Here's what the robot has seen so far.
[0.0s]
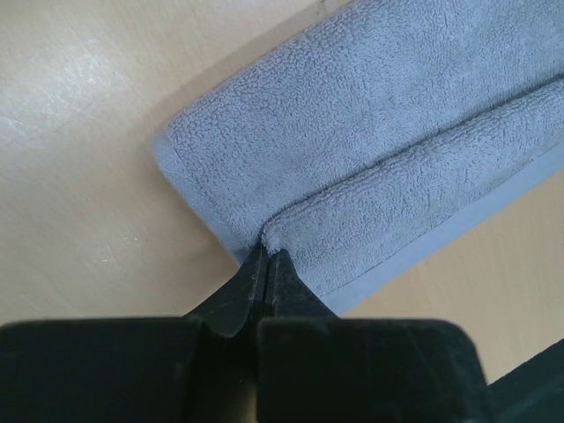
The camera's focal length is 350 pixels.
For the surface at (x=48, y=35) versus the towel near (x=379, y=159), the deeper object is the towel near (x=379, y=159).
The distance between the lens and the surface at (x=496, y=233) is 20.4 centimetres.
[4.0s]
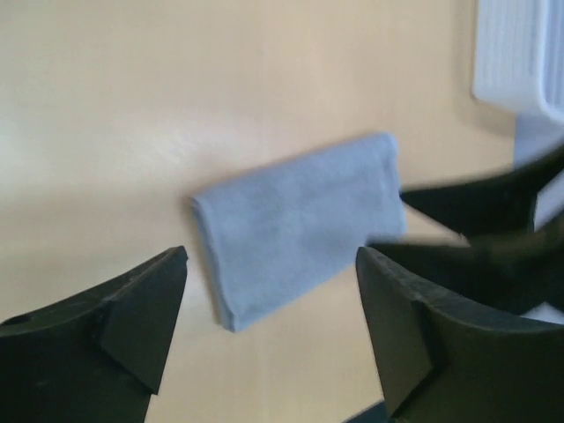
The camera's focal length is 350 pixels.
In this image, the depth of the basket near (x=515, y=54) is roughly 47.4 centimetres.
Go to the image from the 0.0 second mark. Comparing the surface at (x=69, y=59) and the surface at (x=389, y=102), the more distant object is the surface at (x=389, y=102).
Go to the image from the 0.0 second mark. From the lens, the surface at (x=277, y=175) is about 14.3 centimetres away.
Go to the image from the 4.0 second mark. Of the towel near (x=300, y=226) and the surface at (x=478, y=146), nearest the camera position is the towel near (x=300, y=226).
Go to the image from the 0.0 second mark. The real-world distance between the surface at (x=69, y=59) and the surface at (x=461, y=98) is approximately 15.7 centimetres.
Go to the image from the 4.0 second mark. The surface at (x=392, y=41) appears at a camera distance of 42.3 centimetres.
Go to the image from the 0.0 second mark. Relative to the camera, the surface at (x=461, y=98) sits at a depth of 15.3 centimetres.
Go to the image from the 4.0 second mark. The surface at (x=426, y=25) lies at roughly 46.6 centimetres from the camera.
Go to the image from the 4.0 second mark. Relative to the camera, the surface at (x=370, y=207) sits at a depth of 40.9 centimetres.
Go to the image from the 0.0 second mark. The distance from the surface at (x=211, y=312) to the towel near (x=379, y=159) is 10.7 centimetres.
